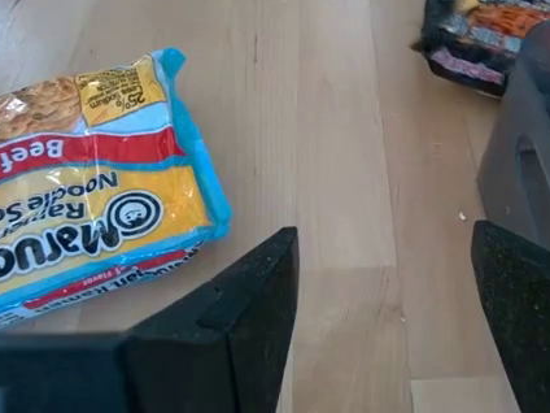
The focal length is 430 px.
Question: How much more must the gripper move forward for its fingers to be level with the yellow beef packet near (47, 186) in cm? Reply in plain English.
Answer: Looking down the gripper's axis, the fingertips are behind the yellow beef packet near (47, 186) by 7.5 cm.

